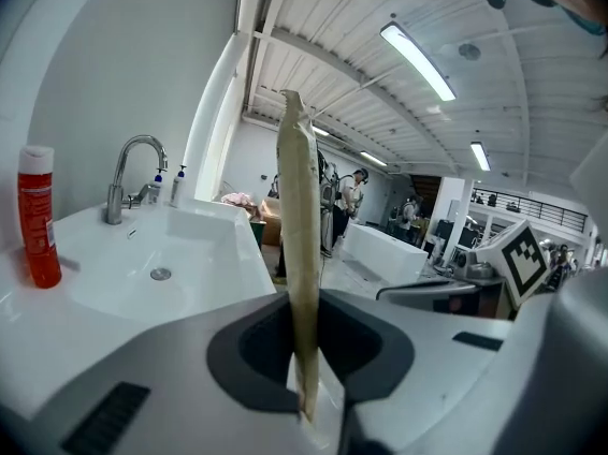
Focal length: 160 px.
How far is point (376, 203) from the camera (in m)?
4.348
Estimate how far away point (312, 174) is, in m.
0.098
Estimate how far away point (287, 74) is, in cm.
238.6
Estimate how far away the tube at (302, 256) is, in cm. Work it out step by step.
Physical size ≈ 2.0 cm
Endpoints: (285, 258), (319, 256)
Size in pixels = sqrt((319 - 285)^2 + (258 - 256)^2) = 34 px
Depth = focal length * physical size / size in pixels = 160 * 2.0 / 34 = 9.4 cm
